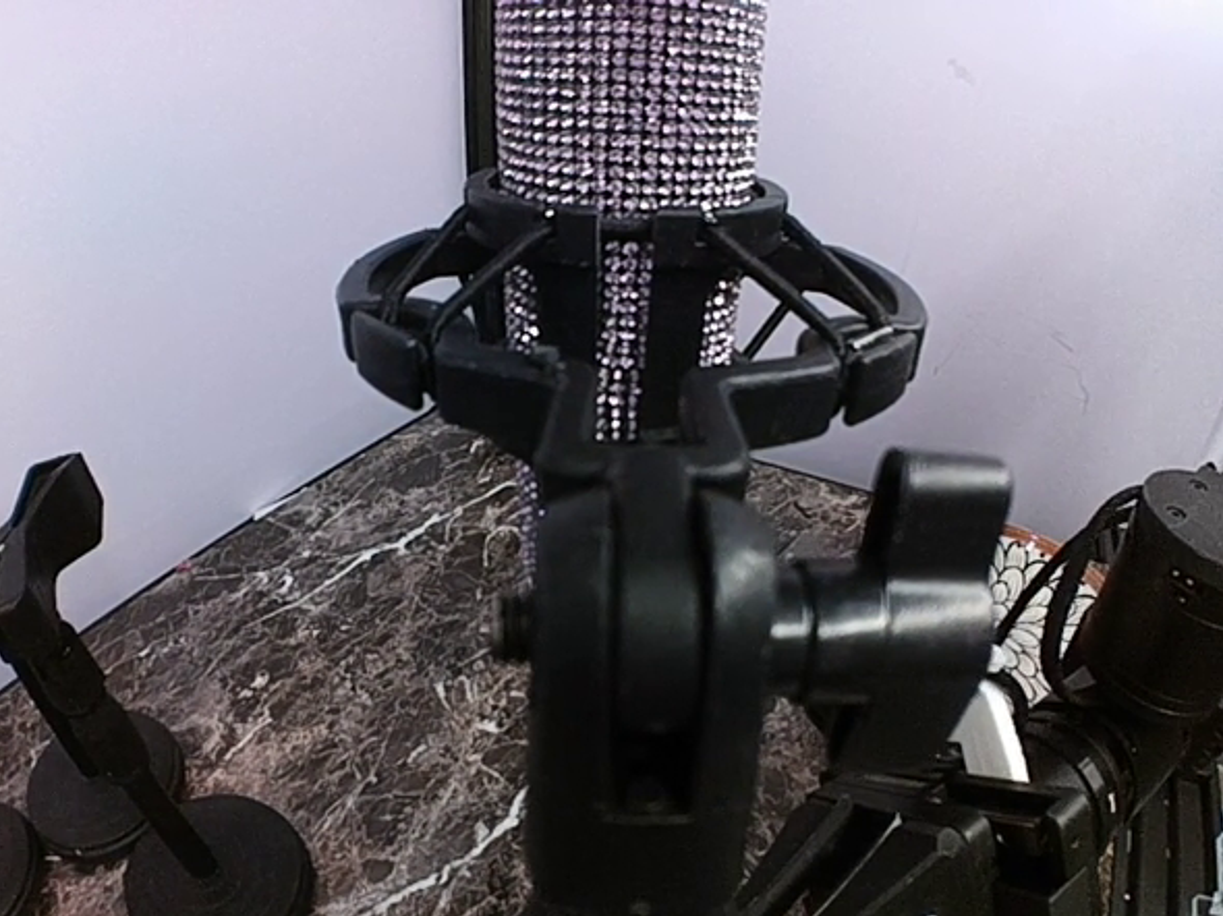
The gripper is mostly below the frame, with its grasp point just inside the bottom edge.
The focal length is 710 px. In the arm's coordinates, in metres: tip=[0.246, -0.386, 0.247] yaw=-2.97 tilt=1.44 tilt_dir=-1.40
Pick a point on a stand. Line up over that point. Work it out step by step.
Stand: pixel (631, 622)
Spot straight below the gripper: (630, 877)
Error right in the picture ≈ -0.002 m
Error up in the picture ≈ -0.015 m (measured parallel to the ground, though from here the point appears above the landing spot)
Picture right, in the arm's axes = (cos(yaw), sin(yaw)) = (cos(-2.97), sin(-2.97)) = (-0.985, -0.171)
Picture up, in the arm's axes = (-sin(yaw), cos(yaw)) = (0.171, -0.985)
Move = error right × picture right + error up × picture up = -0.002 × (-0.985, -0.171) + (-0.015) × (0.171, -0.985) = (-0.001, 0.015) m
Goal = tip + move = (0.246, -0.386) + (-0.001, 0.015) = (0.245, -0.371) m
Length of the move = √((-0.001)² + 0.015²) = 0.015 m
Lined up already (within 0.02 m)? 0.015 < 0.02, so yes
